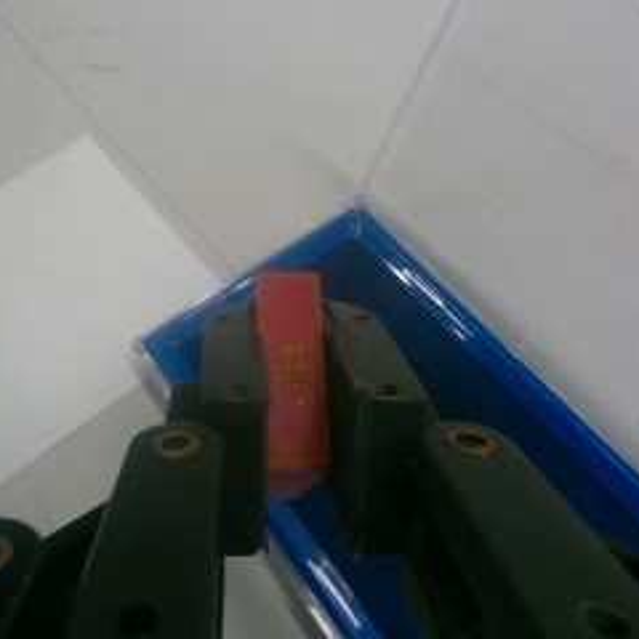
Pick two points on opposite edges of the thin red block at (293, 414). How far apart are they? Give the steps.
Actual size: about 3.9 cm
Endpoints: (288, 272), (297, 495)
Apparent size = sqrt((297 - 288)^2 + (495 - 272)^2) = 223 px
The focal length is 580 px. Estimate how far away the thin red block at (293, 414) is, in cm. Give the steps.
Distance = focal length * actual size / apparent size = 580 * 3.9 / 223 = 10.1 cm
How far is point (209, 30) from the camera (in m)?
0.262
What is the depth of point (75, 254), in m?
0.208
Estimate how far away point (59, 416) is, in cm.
18.0
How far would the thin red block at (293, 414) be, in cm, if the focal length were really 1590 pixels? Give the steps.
Distance = focal length * actual size / apparent size = 1590 * 3.9 / 223 = 27.8 cm
